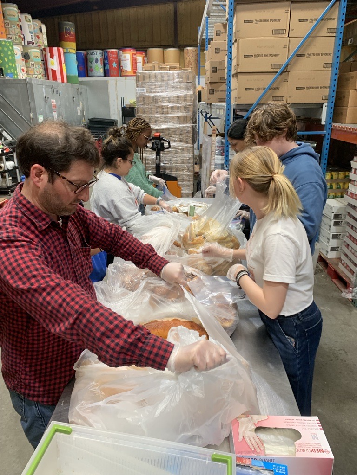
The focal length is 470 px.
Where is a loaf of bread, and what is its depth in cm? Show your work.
Position in the image: (171, 323)
Opposite edges: (142, 325), (204, 329)
Size in the image = sqrt((204 - 142)^2 + (329 - 325)^2) = 62 px
Actual size: about 20.6 cm
Depth = focal length * actual size / size in the image = 470 * 20.6 / 62 = 156.2 cm
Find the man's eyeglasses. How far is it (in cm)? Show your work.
Position in the image: (77, 186)
Opposite edges: (52, 171), (92, 185)
Size in the image = sqrt((92 - 52)^2 + (185 - 171)^2) = 42 px
Actual size: about 12.4 cm
Depth = focal length * actual size / size in the image = 470 * 12.4 / 42 = 138.8 cm
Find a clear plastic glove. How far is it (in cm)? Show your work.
Position in the image: (196, 356)
Opposite edges: (167, 361), (225, 352)
Size in the image = sqrt((225 - 167)^2 + (361 - 352)^2) = 59 px
Actual size: about 14.8 cm
Depth = focal length * actual size / size in the image = 470 * 14.8 / 59 = 117.9 cm
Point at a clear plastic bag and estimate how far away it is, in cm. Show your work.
Position in the image: (167, 393)
Opposite edges: (71, 401), (254, 386)
Size in the image = sqrt((254 - 71)^2 + (401 - 386)^2) = 184 px
Actual size: about 48.8 cm
Depth = focal length * actual size / size in the image = 470 * 48.8 / 184 = 124.7 cm
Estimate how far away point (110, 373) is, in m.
1.32
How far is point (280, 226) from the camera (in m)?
1.49
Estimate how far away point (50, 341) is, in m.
1.35
